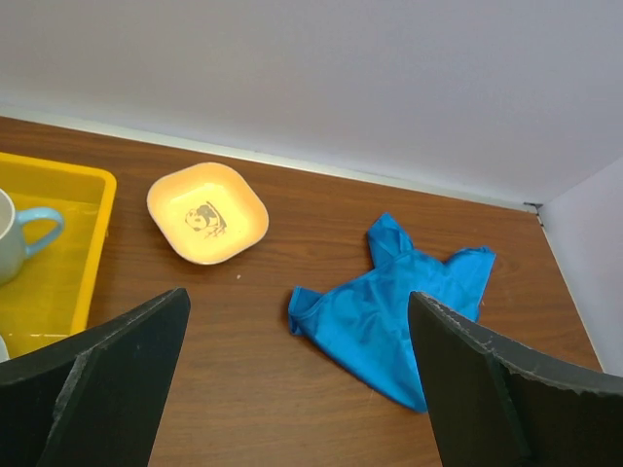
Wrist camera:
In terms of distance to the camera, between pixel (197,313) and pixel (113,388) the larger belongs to pixel (197,313).
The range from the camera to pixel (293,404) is 47.0 cm.
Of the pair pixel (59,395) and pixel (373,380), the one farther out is pixel (373,380).
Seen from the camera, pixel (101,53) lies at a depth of 47.4 cm.
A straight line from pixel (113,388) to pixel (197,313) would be 40.0 cm long.
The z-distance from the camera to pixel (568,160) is 78.3 cm.
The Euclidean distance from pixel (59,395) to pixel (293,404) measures 43.5 cm.
